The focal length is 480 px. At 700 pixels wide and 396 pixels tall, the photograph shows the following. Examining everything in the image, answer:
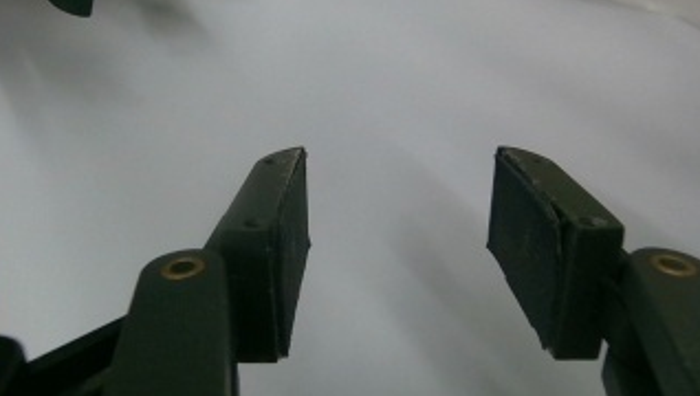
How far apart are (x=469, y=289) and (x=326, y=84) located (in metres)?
0.10

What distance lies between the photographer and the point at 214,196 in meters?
0.18

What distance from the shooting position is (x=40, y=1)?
11.97 inches

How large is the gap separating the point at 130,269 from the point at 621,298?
6.14 inches

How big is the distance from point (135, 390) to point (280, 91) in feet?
0.53

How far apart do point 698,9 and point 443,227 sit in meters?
0.12

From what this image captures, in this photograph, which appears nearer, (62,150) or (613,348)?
(613,348)

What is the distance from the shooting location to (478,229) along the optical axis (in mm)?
144

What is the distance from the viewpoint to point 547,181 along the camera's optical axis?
83 millimetres

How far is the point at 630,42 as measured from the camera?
6.37 inches

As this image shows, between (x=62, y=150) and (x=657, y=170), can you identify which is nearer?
(x=657, y=170)

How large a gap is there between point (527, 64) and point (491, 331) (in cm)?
9.8

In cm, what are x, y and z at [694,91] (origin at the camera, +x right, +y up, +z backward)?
(10.9, 3.4, -14.4)

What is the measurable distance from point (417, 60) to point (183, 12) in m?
0.14

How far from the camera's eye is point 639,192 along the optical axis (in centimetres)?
13.4

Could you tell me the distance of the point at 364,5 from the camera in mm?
213

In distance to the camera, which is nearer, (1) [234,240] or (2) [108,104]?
(1) [234,240]

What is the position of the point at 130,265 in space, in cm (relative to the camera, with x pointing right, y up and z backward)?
(-7.7, -2.3, -17.3)

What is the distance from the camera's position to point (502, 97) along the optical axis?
16.5 cm

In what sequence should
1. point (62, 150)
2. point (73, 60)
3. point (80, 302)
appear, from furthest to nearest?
point (73, 60) → point (62, 150) → point (80, 302)

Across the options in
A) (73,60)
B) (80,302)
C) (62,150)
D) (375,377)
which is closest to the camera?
(375,377)

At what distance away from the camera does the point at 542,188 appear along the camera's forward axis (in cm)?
8.1

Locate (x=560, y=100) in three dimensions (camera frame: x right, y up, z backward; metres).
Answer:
(0.072, 0.033, -0.158)
